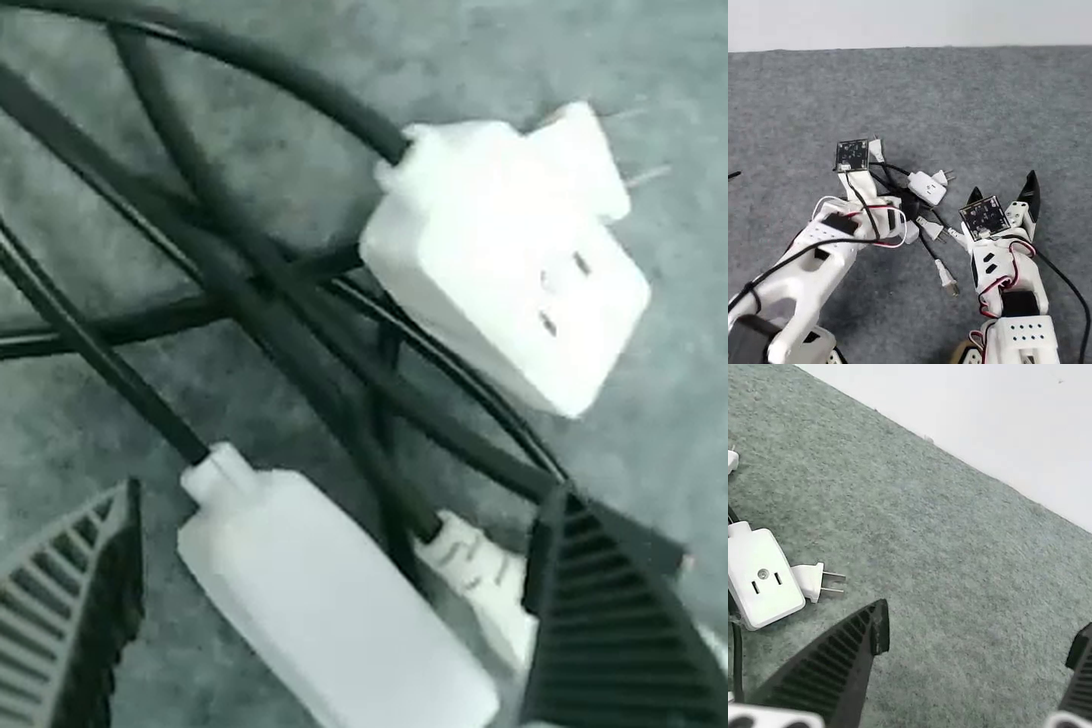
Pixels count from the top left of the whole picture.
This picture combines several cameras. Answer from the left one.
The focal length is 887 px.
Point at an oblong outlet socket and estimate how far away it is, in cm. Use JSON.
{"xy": [329, 622], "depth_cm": 12.3}
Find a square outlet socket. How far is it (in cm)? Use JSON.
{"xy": [508, 265], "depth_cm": 13.6}
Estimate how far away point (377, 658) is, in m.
0.124
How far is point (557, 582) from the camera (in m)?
0.101
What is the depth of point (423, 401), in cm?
14.3
